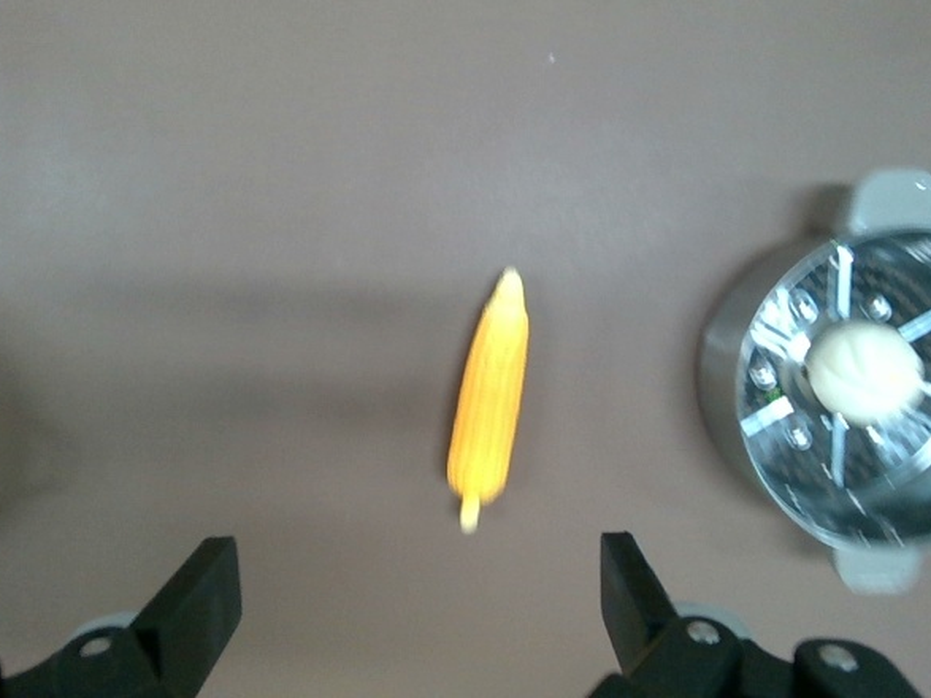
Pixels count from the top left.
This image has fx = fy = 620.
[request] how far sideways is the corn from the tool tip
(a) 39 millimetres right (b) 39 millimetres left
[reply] a
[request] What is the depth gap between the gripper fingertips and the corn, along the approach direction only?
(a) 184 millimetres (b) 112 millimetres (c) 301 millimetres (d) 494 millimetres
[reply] c
